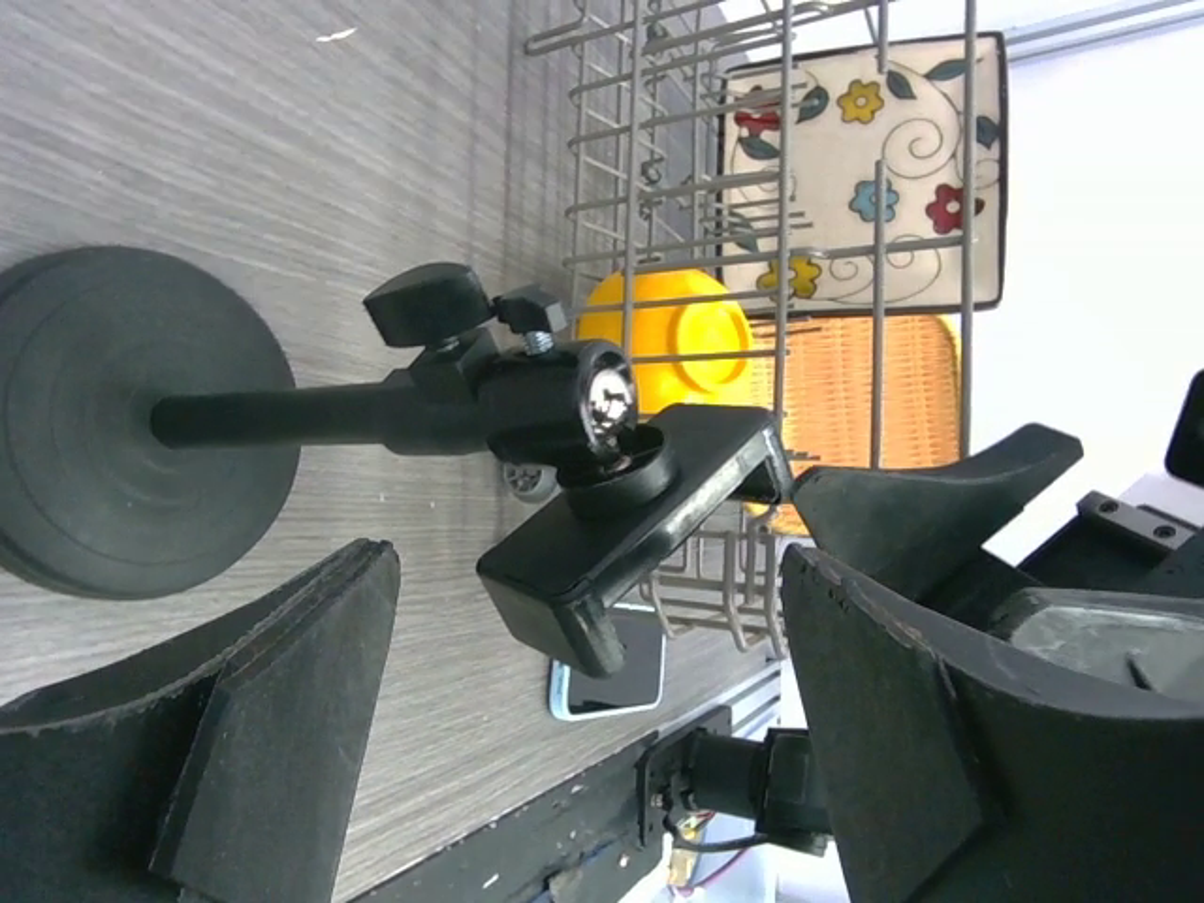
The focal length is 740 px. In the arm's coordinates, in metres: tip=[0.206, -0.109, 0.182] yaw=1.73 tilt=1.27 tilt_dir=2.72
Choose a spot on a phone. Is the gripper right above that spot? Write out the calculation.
Phone: pixel (578, 697)
Where the gripper would land: (586, 545)
Error right in the picture: about 0.281 m
Error up in the picture: about -0.121 m
Picture right, in the arm's axes = (cos(yaw), sin(yaw)) = (cos(1.73), sin(1.73)) = (-0.159, 0.987)
Picture up, in the arm's axes = (-sin(yaw), cos(yaw)) = (-0.987, -0.159)
Move = error right * picture right + error up * picture up = 0.281 * (-0.159, 0.987) + (-0.121) * (-0.987, -0.159) = (0.075, 0.297) m
New position = tip + move = (0.206, -0.109) + (0.075, 0.297) = (0.281, 0.188) m
Length of the move = sqrt(0.075^2 + 0.297^2) = 0.306 m
Lined up (within 0.02 m)? 0.306 >= 0.02, so no
